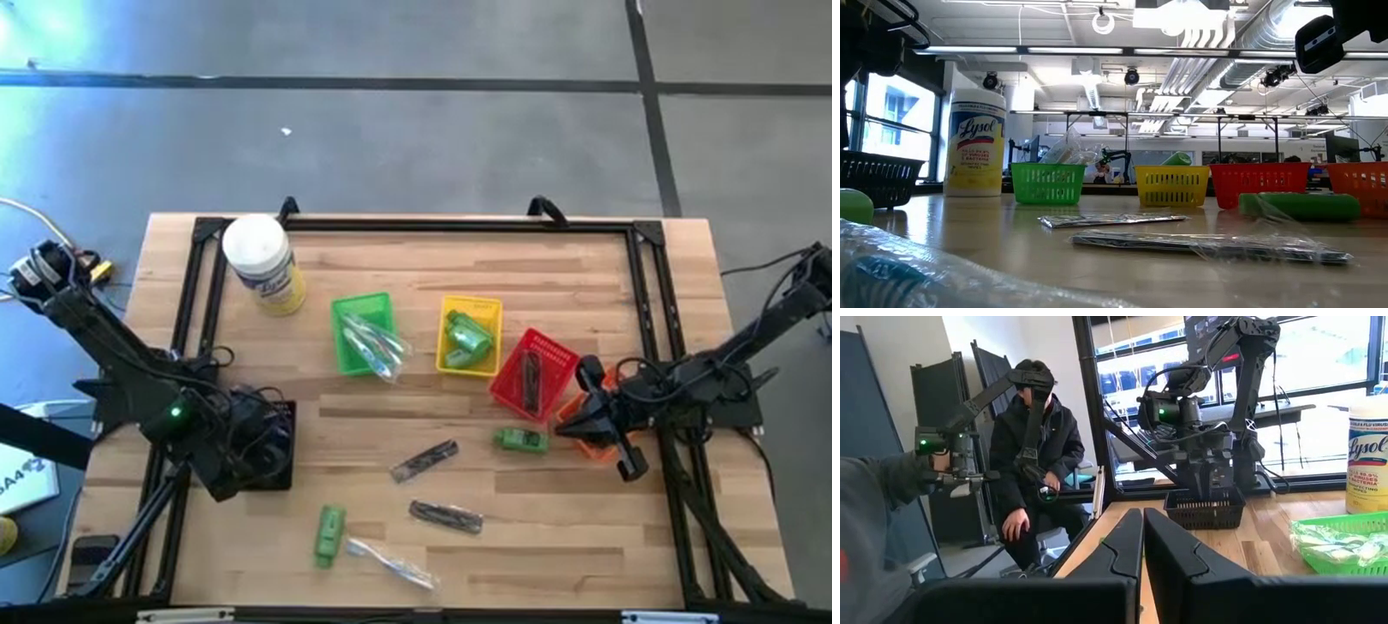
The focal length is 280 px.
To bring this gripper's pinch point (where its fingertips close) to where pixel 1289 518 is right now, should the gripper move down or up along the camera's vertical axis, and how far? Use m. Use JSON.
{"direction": "down", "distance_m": 0.077}

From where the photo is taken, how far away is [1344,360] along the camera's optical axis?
9.434 ft

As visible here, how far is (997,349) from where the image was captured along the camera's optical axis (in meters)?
2.796

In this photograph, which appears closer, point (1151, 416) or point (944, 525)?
point (1151, 416)

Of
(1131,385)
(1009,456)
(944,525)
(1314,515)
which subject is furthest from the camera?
(1131,385)

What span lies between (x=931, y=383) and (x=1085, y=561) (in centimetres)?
290.8

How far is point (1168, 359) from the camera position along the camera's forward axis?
10.377ft

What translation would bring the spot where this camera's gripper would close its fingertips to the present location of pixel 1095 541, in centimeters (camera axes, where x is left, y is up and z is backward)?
(5.9, -13.0, -46.9)

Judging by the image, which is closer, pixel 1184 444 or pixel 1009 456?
pixel 1184 444

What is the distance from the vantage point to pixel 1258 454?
0.654m

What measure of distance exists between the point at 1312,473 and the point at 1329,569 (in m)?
0.434

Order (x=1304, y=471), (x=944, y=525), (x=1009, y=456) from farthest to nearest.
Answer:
1. (x=944, y=525)
2. (x=1009, y=456)
3. (x=1304, y=471)

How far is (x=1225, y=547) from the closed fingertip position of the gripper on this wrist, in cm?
42.8

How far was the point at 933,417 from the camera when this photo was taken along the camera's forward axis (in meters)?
2.411

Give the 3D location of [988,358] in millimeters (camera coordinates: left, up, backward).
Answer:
(1145, 988, -2417)

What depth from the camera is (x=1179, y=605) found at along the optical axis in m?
0.063

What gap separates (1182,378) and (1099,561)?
0.560m

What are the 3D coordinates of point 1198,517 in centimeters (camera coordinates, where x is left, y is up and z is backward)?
(-15.8, -9.5, -54.9)

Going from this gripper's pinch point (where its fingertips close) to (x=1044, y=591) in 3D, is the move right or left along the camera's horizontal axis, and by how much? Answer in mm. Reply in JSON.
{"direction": "left", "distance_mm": 20}

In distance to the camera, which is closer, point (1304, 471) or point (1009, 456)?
point (1304, 471)

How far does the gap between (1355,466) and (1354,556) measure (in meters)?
0.253

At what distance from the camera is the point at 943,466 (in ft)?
1.876

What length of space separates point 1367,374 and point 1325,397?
41.7 centimetres

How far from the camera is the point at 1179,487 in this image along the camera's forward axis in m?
0.759

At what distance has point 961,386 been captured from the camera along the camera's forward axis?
7.652 ft

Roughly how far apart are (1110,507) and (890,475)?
0.494 m

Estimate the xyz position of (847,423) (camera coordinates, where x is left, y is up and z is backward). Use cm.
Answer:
(170.0, 29.5, -171.6)
